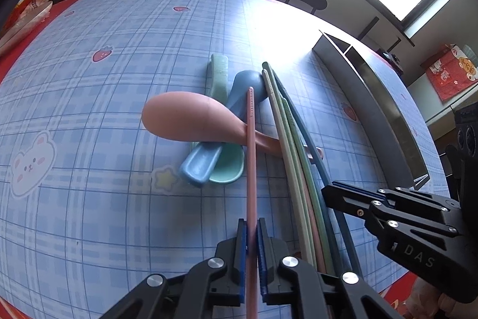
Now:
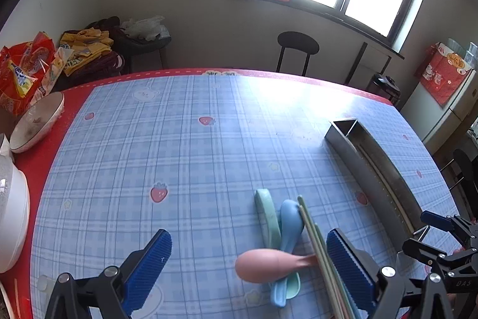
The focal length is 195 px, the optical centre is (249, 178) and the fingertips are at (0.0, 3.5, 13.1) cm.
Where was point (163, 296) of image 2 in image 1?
[54, 160]
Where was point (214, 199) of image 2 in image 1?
[159, 58]
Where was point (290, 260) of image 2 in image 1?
[230, 119]
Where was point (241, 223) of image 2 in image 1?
[181, 82]
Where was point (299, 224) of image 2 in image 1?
[258, 87]
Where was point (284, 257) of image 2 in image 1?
[221, 110]
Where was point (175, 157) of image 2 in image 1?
[134, 29]
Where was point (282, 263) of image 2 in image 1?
[215, 115]
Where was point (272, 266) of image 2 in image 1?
[197, 113]
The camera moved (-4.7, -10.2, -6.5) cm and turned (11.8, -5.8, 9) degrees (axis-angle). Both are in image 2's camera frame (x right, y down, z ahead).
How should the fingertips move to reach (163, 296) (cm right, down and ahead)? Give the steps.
Same point in image 1: (54, 160)
Lens distortion: too large to triangulate
Estimated depth: about 17.2 cm
Right of the camera: about -9.6 cm
Down from the camera: about 13.2 cm
From the fingertips = (right, down, depth) - fingertips = (-9.6, 13.2, 17.2) - (0.0, 3.5, 13.1) = (-9.6, 9.7, 4.1) cm
Between the fingers? no
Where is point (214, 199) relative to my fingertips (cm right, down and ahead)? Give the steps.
Same point in image 1: (159, 58)
Lens distortion: too large to triangulate
Estimated depth: about 25.4 cm
Right of the camera = (x - centre x) * depth / focal length = (214 - 249) * 25.4 / 195 = -4.6 cm
Down from the camera = (y - centre y) * depth / focal length = (199 - 178) * 25.4 / 195 = 2.7 cm
From the fingertips = (right, down, depth) - fingertips = (-4.6, 2.7, 25.4) - (0.0, 3.5, 13.1) = (-4.6, -0.8, 12.3) cm
Between the fingers? no
